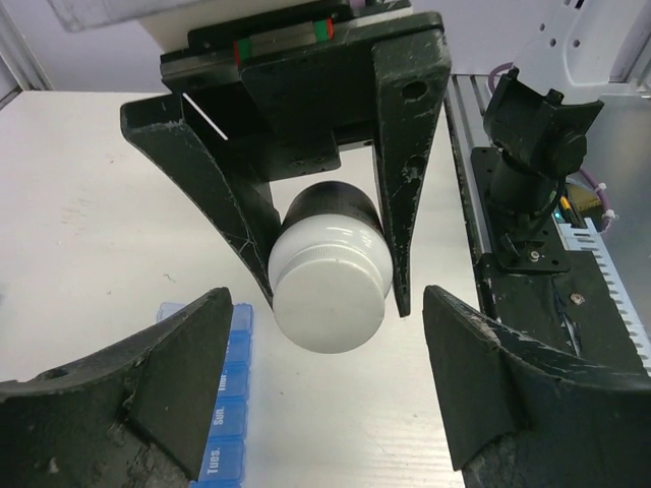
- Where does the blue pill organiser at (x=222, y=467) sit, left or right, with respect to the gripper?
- To bring the tool in line with the blue pill organiser at (x=222, y=467), nudge it left.
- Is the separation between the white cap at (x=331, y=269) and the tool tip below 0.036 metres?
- yes
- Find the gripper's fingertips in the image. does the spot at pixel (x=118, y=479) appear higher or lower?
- In the image, the spot at pixel (x=118, y=479) appears lower than the gripper's fingertips.
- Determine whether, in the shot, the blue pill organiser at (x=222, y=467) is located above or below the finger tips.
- The blue pill organiser at (x=222, y=467) appears below the finger tips in the shot.
